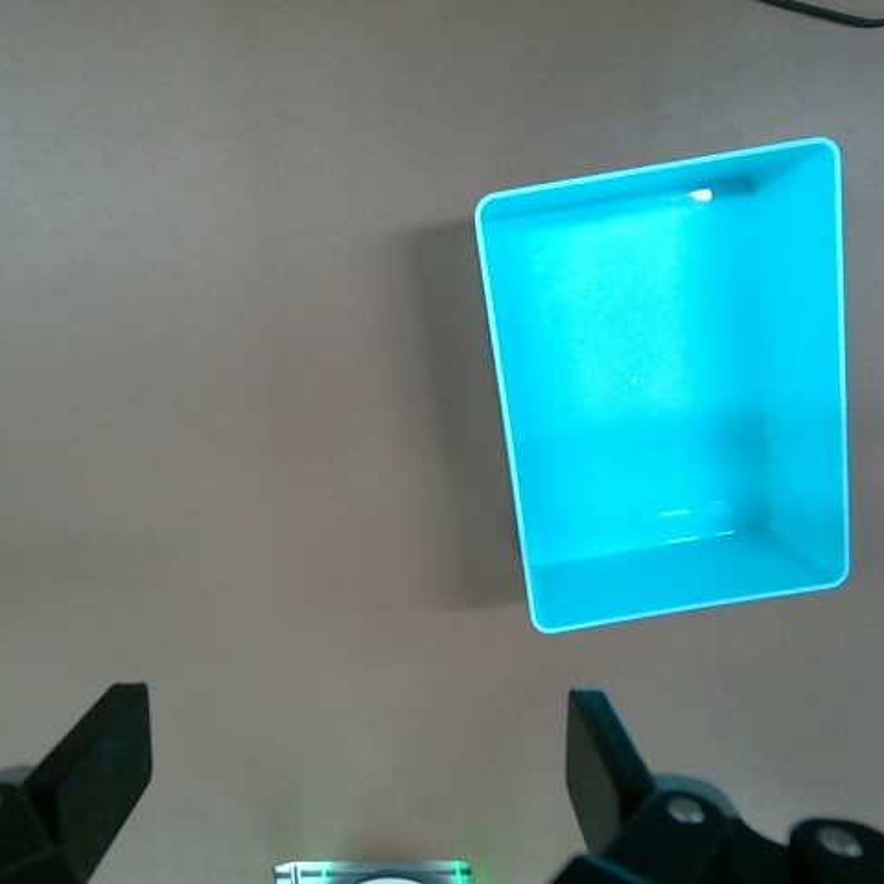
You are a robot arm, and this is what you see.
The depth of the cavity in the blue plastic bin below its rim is 0.108 m.
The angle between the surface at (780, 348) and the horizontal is 90 degrees.
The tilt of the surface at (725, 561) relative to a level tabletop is 89 degrees.
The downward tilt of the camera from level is 77 degrees.
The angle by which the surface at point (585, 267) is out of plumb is 90 degrees.
